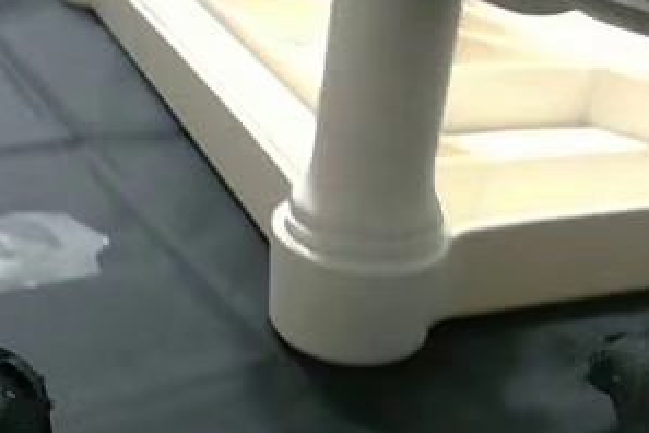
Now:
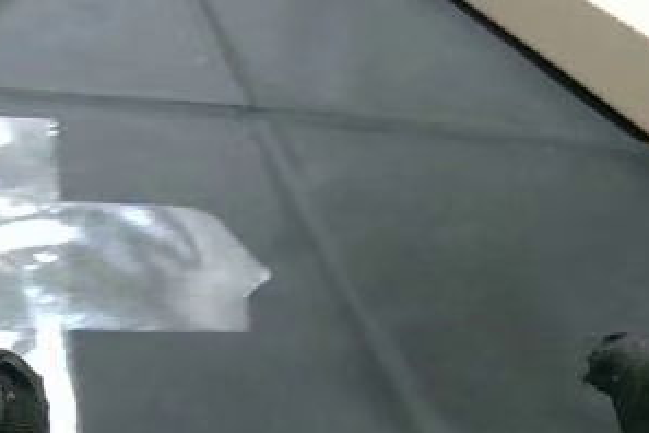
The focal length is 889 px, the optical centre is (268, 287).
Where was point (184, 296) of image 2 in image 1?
[50, 263]
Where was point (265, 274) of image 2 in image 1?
[105, 239]
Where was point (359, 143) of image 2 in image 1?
[163, 147]
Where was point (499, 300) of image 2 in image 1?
hidden
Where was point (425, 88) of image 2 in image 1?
hidden
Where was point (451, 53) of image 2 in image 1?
hidden
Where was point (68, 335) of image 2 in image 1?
out of view
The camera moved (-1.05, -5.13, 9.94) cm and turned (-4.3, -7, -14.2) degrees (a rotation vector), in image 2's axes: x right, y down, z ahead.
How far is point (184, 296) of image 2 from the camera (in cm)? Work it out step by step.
Match in image 1: (50, 263)
Lens distortion: small
Corrected for the turn = (50, 263) rotated by (4.3, 7, 14.2) degrees = (181, 159)
Disparity in y = 159 - 296 = -137 px
Pixels from centre = 159 - 287 = -128 px
Depth = (focal length · move down - pixels from centre · move ahead) / disparity = (889 · (-5.13) - (-128) · 9.94) / (-137) = (-4560.57 - (-1272.32)) / (-137) = -3288.25 / (-137) = 24.0 cm
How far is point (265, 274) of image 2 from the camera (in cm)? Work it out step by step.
Match in image 1: (105, 239)
Lens distortion: small
Corrected for the turn = (105, 239) rotated by (4.3, 7, 14.2) degrees = (238, 148)
Disparity in y = 148 - 274 = -126 px
Pixels from centre = 148 - 287 = -139 px
Depth = (focal length · move down - pixels from centre · move ahead) / disparity = (889 · (-5.13) - (-139) · 9.94) / (-126) = (-4560.57 - (-1381.66)) / (-126) = -3178.91 / (-126) = 25.2 cm
